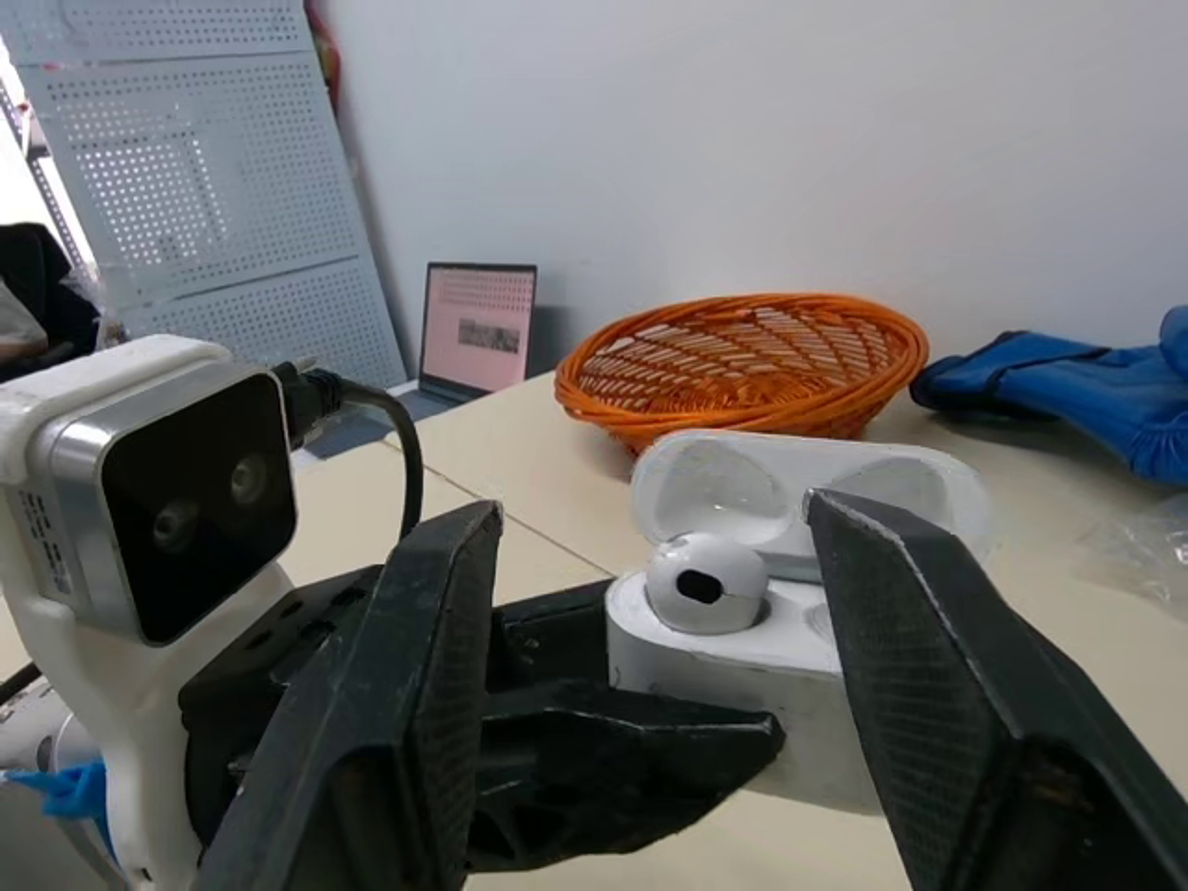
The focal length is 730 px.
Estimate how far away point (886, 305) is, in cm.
63.8
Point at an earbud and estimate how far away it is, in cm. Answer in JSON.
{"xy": [708, 580], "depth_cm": 11.0}
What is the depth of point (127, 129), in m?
1.086
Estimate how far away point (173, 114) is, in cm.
110.8
